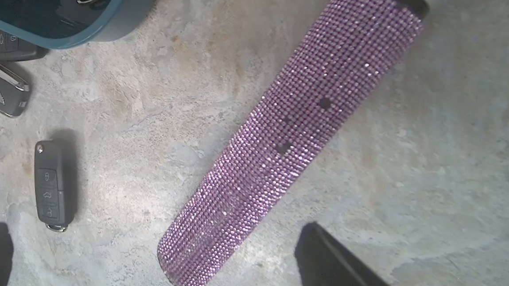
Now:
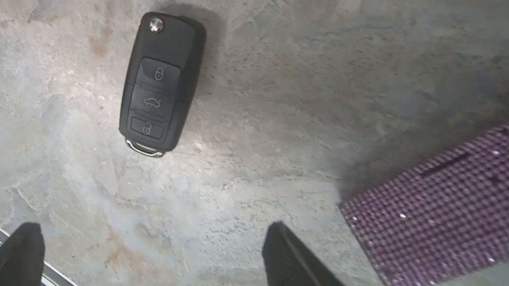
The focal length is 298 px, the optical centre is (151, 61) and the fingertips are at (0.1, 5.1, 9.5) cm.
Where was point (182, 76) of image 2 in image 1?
[57, 174]
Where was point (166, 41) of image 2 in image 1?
[45, 156]
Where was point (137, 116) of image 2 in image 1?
[42, 206]
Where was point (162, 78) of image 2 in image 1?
[49, 179]
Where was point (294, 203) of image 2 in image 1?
[153, 244]
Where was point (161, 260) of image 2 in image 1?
out of view
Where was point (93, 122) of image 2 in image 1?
[33, 218]
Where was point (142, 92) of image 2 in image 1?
[41, 190]
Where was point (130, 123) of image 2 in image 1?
[40, 211]
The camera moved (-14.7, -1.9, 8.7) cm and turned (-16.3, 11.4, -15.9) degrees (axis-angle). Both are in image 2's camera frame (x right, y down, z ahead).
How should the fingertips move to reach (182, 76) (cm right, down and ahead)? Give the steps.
Same point in image 1: (57, 174)
Lens distortion: small
Corrected for the turn = (57, 174) rotated by (16.3, -11.4, 15.9) degrees = (-24, 52)
Shift in x = -24 − 182 = -206 px
Pixels from centre = -24 − 151 = -175 px
Depth = (focal length × move right − pixels from centre × move ahead) / shift = (298 × (-14.7) − (-175) × 8.7) / (-206) = (-4380.6 − (-1522.5)) / (-206) = -2858.1 / (-206) = 13.9 cm
Right of the camera = (x − centre x) × depth / focal length = (182 − 151) × 13.9 / 298 = 1.4 cm
Down from the camera = (y − centre y) × depth / focal length = (76 − 61) × 13.9 / 298 = 0.7 cm
From the fingertips = (right, down, depth) − fingertips = (1.4, 0.7, 13.9) − (0.1, 5.1, 9.5) = (1.3, -4.4, 4.4) cm
Is that point where the fingertips would close? no
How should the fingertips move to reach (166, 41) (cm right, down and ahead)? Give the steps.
Same point in image 1: (45, 156)
Lens distortion: small
Corrected for the turn = (45, 156) rotated by (16.3, -11.4, 15.9) degrees = (-34, 31)
Shift in x = -34 − 166 = -200 px
Pixels from centre = -34 − 151 = -185 px
Depth = (focal length × move right − pixels from centre × move ahead) / shift = (298 × (-14.7) − (-185) × 8.7) / (-200) = (-4380.6 − (-1609.5)) / (-200) = -2771.1 / (-200) = 13.9 cm
Right of the camera = (x − centre x) × depth / focal length = (166 − 151) × 13.9 / 298 = 0.7 cm
Down from the camera = (y − centre y) × depth / focal length = (41 − 61) × 13.9 / 298 = -0.9 cm
From the fingertips = (right, down, depth) − fingertips = (0.7, -0.9, 13.9) − (0.1, 5.1, 9.5) = (0.6, -6.0, 4.4) cm
Is that point where the fingertips would close? no
